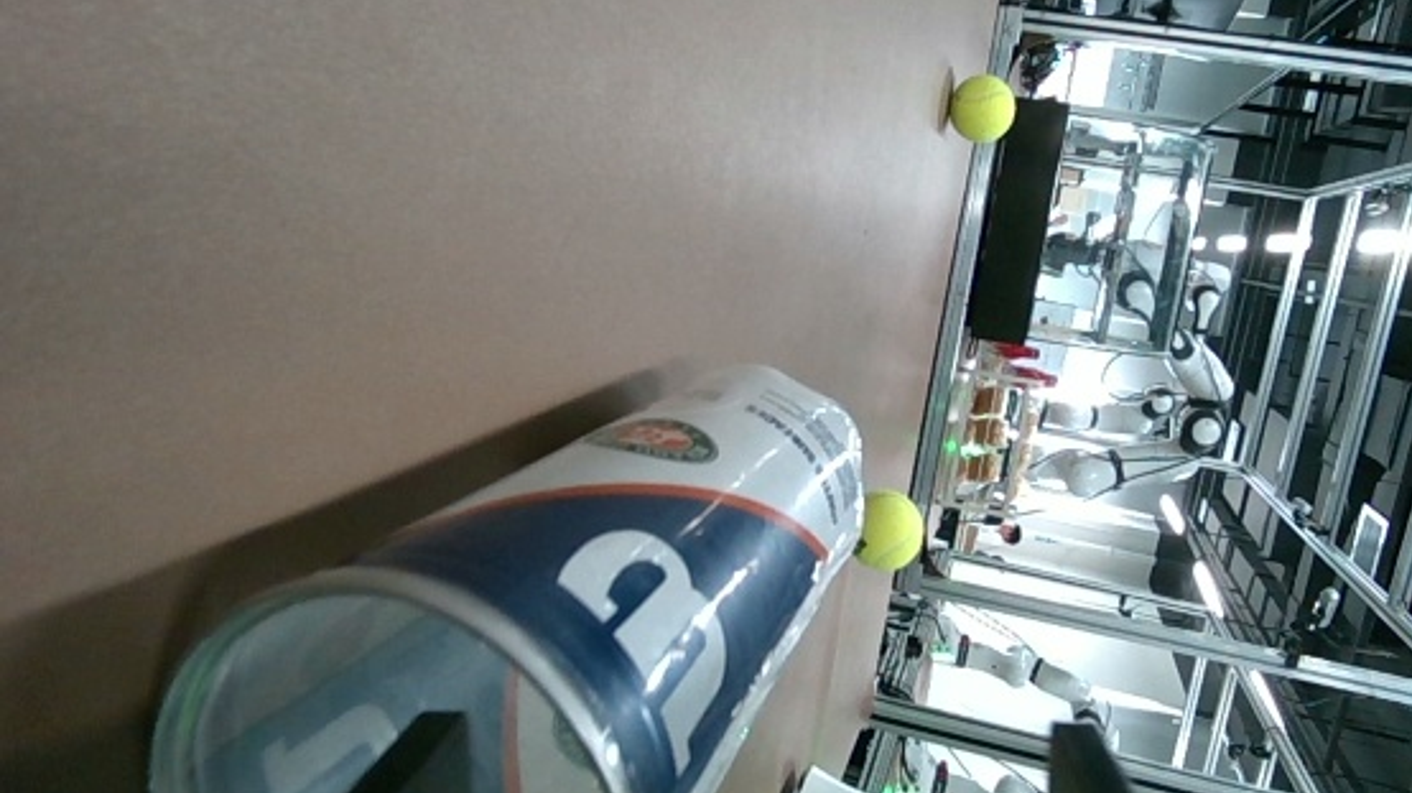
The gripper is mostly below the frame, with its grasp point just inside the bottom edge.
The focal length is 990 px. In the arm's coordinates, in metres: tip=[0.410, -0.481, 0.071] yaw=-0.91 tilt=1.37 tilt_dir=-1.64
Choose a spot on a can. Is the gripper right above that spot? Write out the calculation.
Can: at (638, 597)
Spot straight below the gripper: (381, 679)
Offset right in the picture ≈ 0.013 m
Offset up in the picture ≈ 0.025 m
Picture right, in the arm's axes = (cos(yaw), sin(yaw)) = (cos(-0.91), sin(-0.91)) = (0.614, -0.790)
Picture up, in the arm's axes = (-sin(yaw), cos(yaw)) = (0.790, 0.614)
Move = offset right × picture right + offset up × picture up = 0.013 × (0.614, -0.790) + 0.025 × (0.790, 0.614) = (0.028, 0.005) m
Target = tip + move = (0.410, -0.481) + (0.028, 0.005) = (0.438, -0.476) m
Length of the move = √(0.028² + 0.005²) = 0.028 m
Lined up (within 0.02 m)? 0.028 ≥ 0.02, so no
